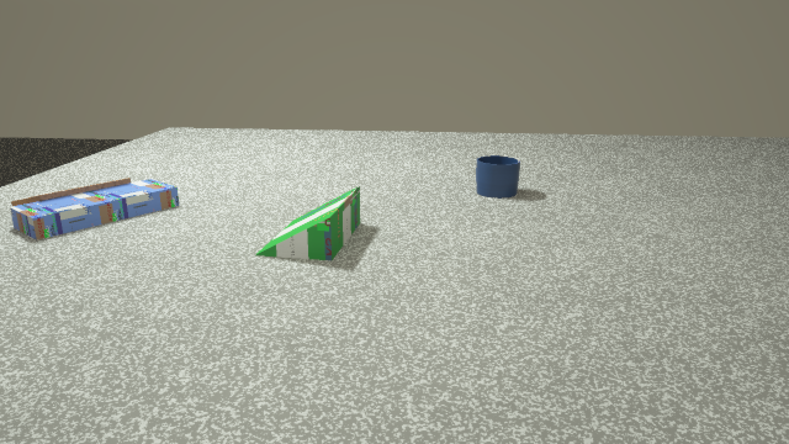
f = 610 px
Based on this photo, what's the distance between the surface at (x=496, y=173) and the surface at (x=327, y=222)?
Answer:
Approx. 242 mm
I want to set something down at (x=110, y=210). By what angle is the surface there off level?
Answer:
Approx. 90 degrees
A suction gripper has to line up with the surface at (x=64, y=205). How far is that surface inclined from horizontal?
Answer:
Approx. 2 degrees
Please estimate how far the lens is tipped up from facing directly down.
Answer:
Approx. 72 degrees
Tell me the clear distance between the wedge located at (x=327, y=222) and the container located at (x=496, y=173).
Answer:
Approx. 158 mm
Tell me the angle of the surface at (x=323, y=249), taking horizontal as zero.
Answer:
Approx. 90 degrees
